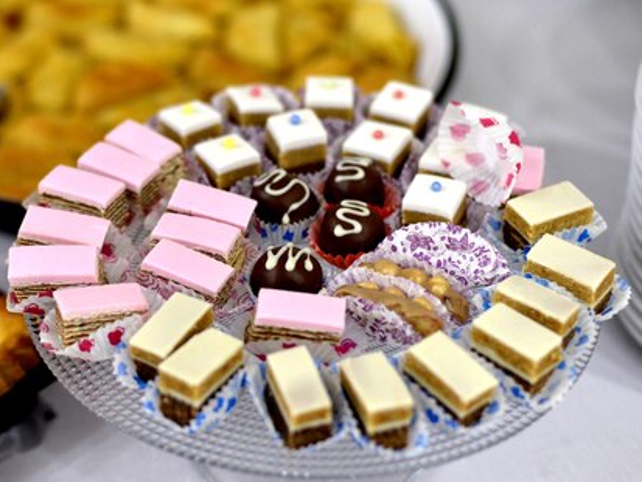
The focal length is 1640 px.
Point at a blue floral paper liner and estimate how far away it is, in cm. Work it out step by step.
Pixel: (209, 406)
Edges: (143, 411), (238, 398)
Apparent size = sqrt((238 - 143)**2 + (411 - 398)**2) = 96 px
Real size ~ 3.7 cm
Distance from the camera = focal length * real size / apparent size = 1640 * 3.7 / 96 = 63.2 cm
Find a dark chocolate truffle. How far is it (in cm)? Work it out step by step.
Pixel: (288, 269)
Edges: (251, 271), (322, 272)
Apparent size = sqrt((322 - 251)**2 + (272 - 271)**2) = 71 px
Real size ~ 3.0 cm
Distance from the camera = focal length * real size / apparent size = 1640 * 3.0 / 71 = 69.3 cm
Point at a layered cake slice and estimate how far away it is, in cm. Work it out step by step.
Pixel: (297, 398)
Edges: (285, 350), (310, 443)
Apparent size = sqrt((310 - 285)**2 + (443 - 350)**2) = 96 px
Real size ~ 3.6 cm
Distance from the camera = focal length * real size / apparent size = 1640 * 3.6 / 96 = 61.5 cm
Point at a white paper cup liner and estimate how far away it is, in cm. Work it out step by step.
Pixel: (97, 338)
Edges: (44, 347), (160, 307)
Apparent size = sqrt((160 - 44)**2 + (347 - 307)**2) = 123 px
Real size ~ 5.0 cm
Distance from the camera = focal length * real size / apparent size = 1640 * 5.0 / 123 = 66.7 cm
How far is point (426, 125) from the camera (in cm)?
76.7
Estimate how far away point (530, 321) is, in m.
0.632
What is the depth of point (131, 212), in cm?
73.5
